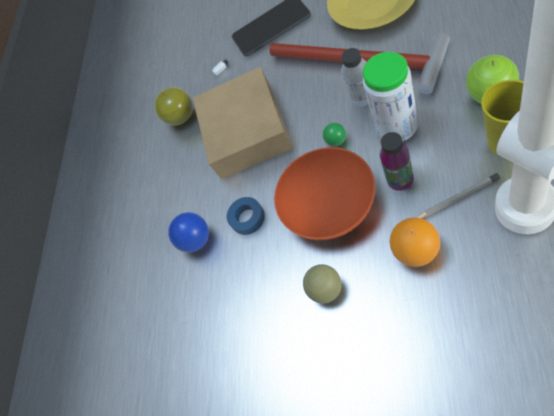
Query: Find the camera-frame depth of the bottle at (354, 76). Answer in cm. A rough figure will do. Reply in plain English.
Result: It's roughly 85 cm from the lens.
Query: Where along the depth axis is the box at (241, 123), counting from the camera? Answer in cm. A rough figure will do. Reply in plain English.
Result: About 92 cm from the camera.
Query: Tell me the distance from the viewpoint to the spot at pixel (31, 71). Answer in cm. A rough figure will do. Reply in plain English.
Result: I'd estimate 105 cm.
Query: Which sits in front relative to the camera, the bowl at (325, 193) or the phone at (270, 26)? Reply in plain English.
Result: The bowl, it seems.
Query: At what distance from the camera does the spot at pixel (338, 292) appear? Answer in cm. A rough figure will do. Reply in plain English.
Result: Looks like 76 cm.
